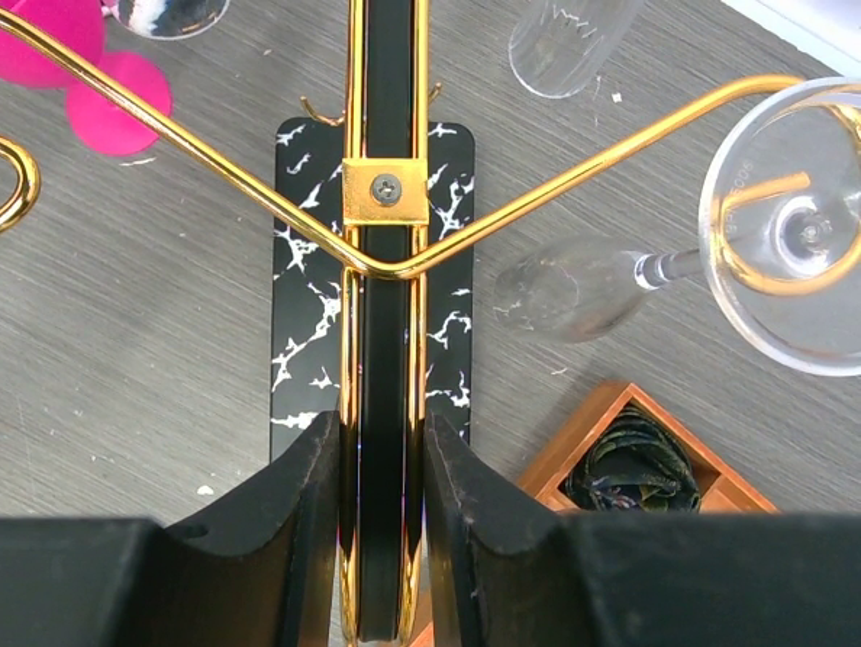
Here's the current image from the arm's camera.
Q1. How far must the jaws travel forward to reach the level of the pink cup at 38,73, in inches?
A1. approximately 9 inches

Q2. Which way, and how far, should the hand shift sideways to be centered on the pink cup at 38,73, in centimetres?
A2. 18 centimetres to the left

